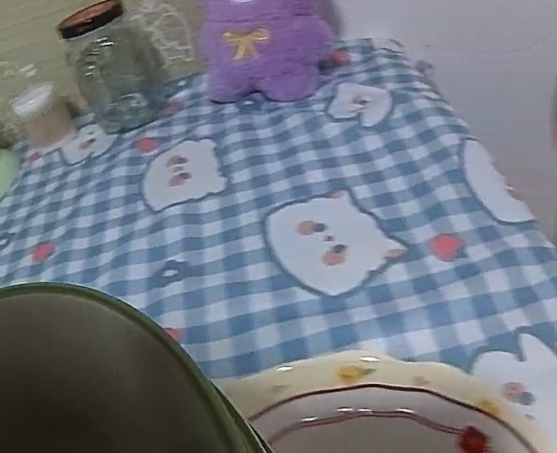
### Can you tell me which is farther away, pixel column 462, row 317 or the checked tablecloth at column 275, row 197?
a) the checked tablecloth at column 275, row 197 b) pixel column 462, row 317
a)

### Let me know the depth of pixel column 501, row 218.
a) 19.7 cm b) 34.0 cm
b)

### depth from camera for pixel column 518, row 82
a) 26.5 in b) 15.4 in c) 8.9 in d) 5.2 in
a)

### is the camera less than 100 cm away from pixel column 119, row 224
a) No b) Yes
b)

